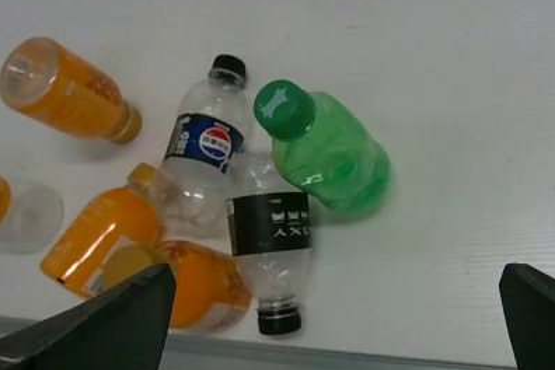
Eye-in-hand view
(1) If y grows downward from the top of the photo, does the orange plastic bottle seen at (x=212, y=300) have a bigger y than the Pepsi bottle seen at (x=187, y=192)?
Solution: yes
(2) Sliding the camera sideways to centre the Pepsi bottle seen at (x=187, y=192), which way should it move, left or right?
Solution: left
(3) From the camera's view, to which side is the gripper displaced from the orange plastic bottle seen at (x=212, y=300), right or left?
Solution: right
